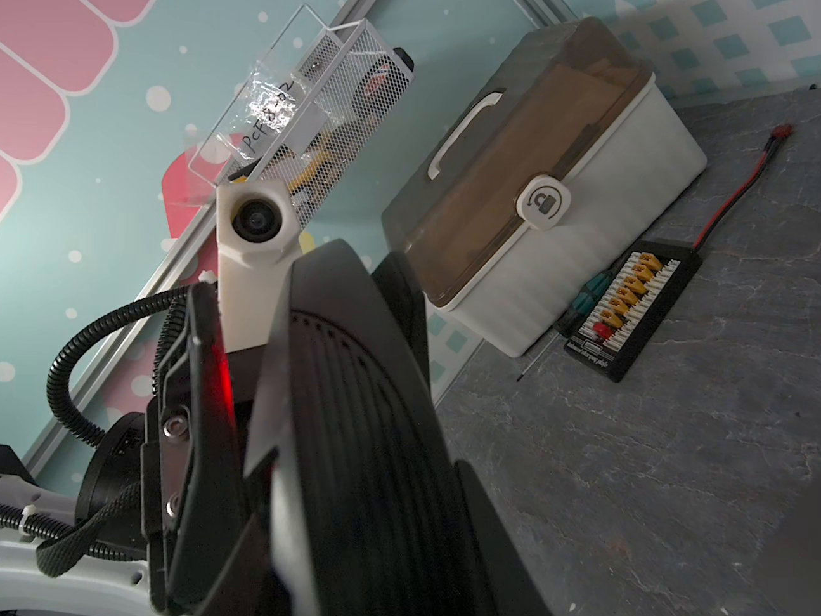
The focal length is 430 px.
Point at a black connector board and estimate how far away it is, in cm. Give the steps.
Position in the image: (608, 341)
Endpoints: (590, 366), (673, 245)
Apparent size = sqrt((673 - 590)**2 + (366 - 245)**2) = 147 px
Physical size ~ 14.3 cm
Distance = focal length * physical size / apparent size = 430 * 14.3 / 147 = 41.8 cm
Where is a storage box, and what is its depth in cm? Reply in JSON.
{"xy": [570, 153], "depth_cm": 45.0}
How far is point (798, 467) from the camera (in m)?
0.282
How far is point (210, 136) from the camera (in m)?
0.541
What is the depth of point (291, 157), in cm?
46.5
